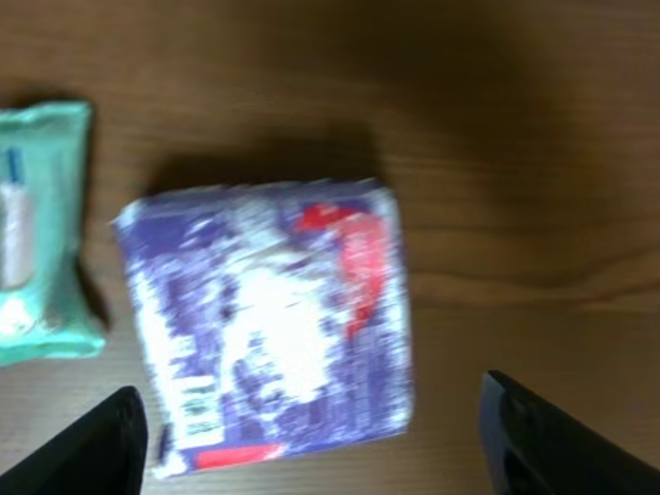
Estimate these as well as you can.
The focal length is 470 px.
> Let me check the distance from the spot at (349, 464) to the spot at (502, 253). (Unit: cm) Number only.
15.9
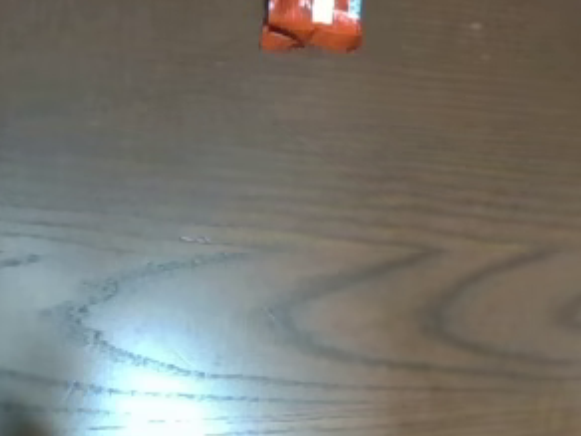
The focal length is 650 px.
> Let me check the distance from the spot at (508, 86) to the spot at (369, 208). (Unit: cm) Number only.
10.7
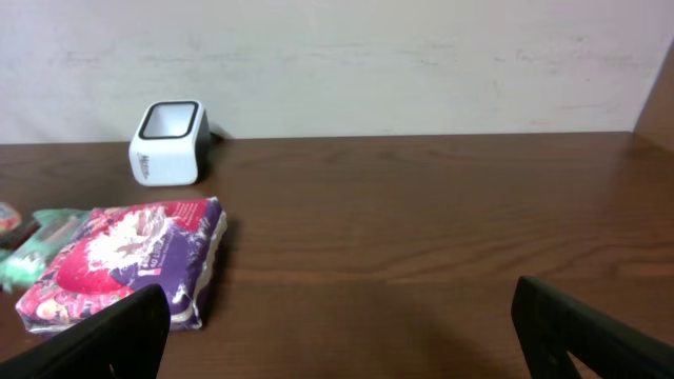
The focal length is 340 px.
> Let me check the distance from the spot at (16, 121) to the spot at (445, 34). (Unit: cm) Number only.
73.9
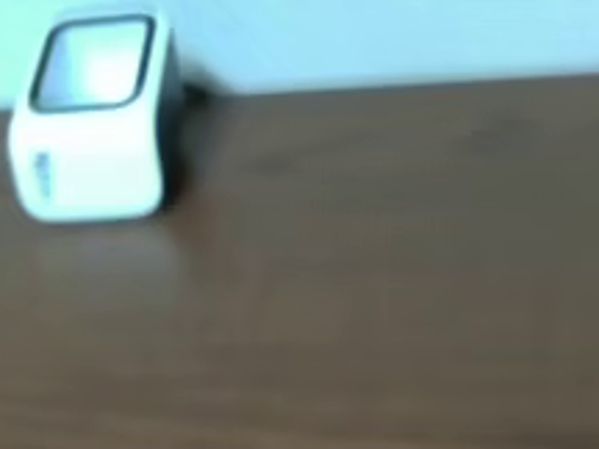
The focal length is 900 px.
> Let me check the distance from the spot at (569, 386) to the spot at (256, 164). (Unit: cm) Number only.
25.7
